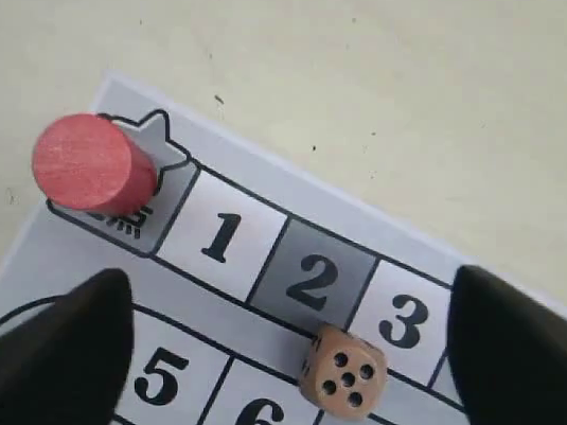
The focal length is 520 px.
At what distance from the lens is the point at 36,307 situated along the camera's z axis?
231 mm

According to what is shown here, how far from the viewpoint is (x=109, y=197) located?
0.18m

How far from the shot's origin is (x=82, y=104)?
23.6 cm

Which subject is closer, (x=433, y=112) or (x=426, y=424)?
(x=426, y=424)

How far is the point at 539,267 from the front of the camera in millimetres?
255

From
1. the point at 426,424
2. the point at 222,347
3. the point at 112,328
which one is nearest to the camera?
the point at 426,424

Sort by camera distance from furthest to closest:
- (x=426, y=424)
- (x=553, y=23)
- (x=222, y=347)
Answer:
1. (x=553, y=23)
2. (x=222, y=347)
3. (x=426, y=424)

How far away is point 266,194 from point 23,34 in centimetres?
13.3

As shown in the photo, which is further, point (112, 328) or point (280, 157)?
point (280, 157)

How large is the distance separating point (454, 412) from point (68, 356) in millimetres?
61

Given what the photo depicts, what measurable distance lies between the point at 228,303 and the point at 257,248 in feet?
0.09

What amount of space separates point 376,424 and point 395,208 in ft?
0.32

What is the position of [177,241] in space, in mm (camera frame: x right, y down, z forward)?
(-48, 13, 238)

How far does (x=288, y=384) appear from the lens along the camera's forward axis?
9.46 inches

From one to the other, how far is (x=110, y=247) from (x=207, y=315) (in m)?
0.05

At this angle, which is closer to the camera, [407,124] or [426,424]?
[426,424]

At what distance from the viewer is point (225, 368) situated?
23.8cm

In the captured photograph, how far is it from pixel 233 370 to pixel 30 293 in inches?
3.77

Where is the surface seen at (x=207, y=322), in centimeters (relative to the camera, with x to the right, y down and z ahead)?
(-3.4, 4.9, 23.8)

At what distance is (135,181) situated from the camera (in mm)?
191

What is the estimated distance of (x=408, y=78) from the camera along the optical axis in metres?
0.25

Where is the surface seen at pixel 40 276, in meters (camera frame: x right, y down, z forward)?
(-0.107, 0.028, 0.232)

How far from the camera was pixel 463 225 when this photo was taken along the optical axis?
0.826 feet
